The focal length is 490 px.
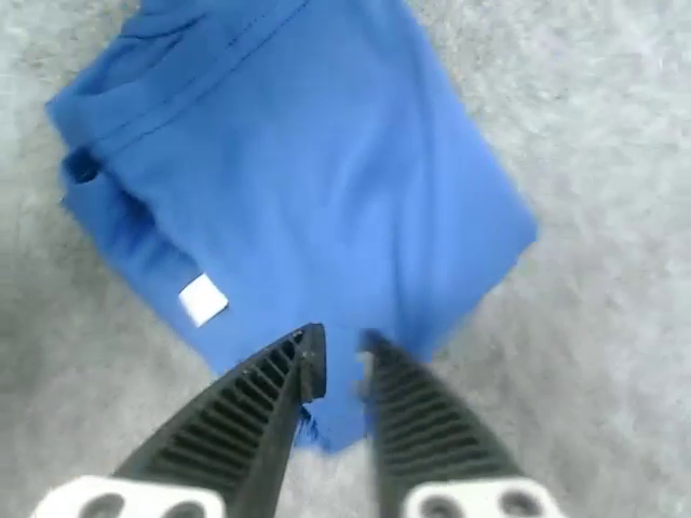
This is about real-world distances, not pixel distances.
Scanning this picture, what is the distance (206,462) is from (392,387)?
0.042 meters

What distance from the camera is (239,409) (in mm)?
97

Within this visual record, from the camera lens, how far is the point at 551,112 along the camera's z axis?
0.729 ft

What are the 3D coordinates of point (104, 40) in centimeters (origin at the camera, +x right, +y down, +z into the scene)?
(-9.8, -8.6, 19.1)

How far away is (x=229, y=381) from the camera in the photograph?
0.344 ft

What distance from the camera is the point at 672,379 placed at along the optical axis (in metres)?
0.240

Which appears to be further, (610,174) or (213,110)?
(610,174)

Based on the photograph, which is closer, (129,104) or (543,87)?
(129,104)

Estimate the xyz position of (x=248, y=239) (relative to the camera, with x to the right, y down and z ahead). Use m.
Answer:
(-0.044, -0.008, 0.199)

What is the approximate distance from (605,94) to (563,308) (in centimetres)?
10.1

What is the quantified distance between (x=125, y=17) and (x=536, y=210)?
191 mm

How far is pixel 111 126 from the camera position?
18.1cm

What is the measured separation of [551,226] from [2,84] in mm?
235

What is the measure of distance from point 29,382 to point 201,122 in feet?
0.405

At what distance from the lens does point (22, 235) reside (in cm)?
19.0

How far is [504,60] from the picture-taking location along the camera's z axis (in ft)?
0.713

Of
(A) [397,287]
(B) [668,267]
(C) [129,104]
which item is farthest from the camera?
(B) [668,267]

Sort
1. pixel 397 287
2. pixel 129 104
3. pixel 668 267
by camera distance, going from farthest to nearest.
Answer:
pixel 668 267 > pixel 397 287 > pixel 129 104

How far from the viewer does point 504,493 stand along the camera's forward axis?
0.244ft

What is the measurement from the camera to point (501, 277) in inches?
8.73

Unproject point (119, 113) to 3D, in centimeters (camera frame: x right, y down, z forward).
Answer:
(-8.7, -5.4, 18.1)

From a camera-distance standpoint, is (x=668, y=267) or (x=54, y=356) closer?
(x=54, y=356)

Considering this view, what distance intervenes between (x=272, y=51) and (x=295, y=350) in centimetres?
13.1
